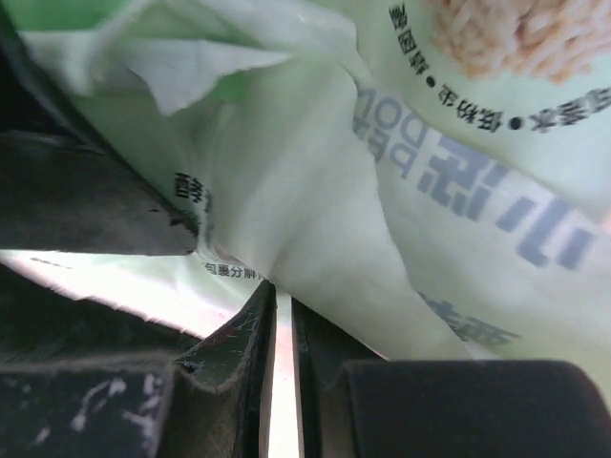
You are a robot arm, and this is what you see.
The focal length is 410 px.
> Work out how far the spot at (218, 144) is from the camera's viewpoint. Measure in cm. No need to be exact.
13 centimetres
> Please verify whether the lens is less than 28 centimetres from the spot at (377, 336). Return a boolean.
true
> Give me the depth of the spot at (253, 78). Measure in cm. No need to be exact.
12 centimetres
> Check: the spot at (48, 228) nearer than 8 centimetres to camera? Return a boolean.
false
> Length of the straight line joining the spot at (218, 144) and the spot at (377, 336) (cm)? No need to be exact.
7 centimetres
